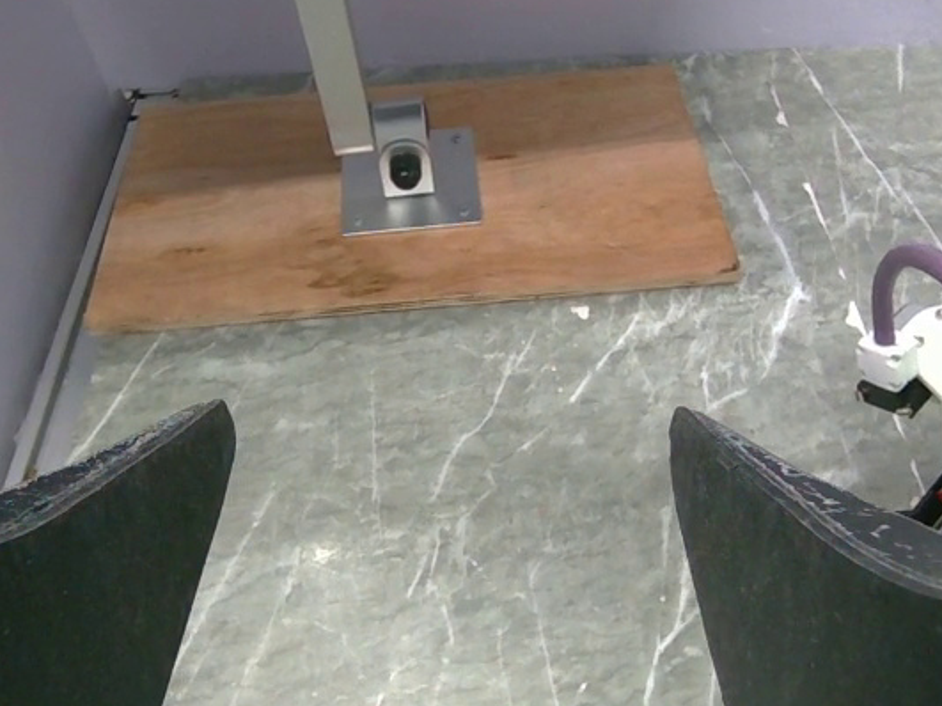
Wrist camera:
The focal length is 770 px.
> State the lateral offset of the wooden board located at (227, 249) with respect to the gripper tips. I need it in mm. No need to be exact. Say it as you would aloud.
one hundred seventy-three millimetres left
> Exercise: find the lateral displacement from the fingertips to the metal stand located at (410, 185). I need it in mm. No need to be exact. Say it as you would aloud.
forty-four millimetres left
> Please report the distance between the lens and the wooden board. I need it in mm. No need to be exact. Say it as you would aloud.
five hundred thirty-eight millimetres
